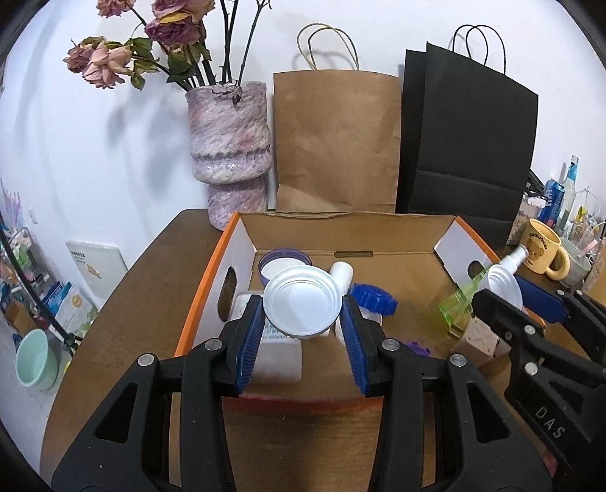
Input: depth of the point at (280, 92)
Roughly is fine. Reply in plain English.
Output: The point at (280, 92) has a depth from the camera of 31 centimetres.
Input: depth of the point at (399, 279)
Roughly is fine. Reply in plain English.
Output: The point at (399, 279) has a depth from the camera of 29 centimetres.
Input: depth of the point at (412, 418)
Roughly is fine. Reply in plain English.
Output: The point at (412, 418) has a depth from the camera of 4 centimetres.
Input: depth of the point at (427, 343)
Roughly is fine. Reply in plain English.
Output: The point at (427, 343) has a depth from the camera of 20 centimetres.
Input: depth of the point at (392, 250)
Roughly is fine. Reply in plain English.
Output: The point at (392, 250) has a depth from the camera of 33 centimetres.
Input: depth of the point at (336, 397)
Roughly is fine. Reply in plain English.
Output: The point at (336, 397) has a depth from the camera of 16 centimetres.
